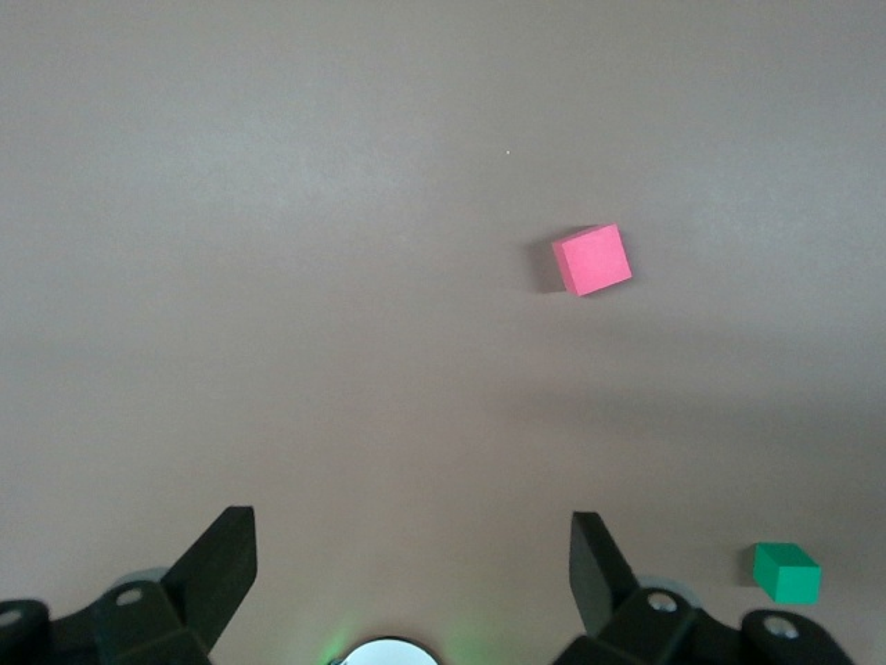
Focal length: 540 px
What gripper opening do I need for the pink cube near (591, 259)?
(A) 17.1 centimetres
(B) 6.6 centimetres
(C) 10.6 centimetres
(B) 6.6 centimetres
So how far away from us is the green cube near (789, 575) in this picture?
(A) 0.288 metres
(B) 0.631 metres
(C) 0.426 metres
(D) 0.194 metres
(B) 0.631 metres
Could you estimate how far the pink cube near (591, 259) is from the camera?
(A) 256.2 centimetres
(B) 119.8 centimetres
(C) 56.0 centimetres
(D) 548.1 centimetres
(C) 56.0 centimetres
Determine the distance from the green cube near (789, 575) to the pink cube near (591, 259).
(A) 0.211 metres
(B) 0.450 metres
(B) 0.450 metres
